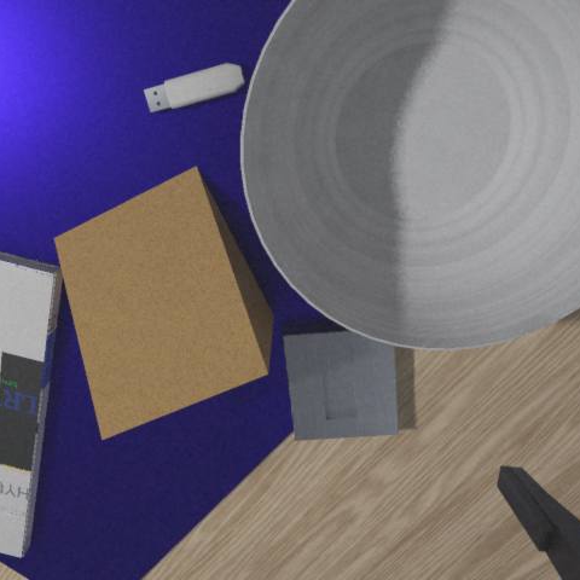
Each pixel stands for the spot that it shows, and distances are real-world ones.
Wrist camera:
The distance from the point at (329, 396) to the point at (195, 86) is 0.20 m.
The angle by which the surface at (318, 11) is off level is 64 degrees.
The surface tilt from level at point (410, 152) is 0 degrees.
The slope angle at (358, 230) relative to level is 37 degrees.
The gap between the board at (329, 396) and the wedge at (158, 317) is 0.01 m.
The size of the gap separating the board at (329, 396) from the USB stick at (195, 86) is 0.14 m.
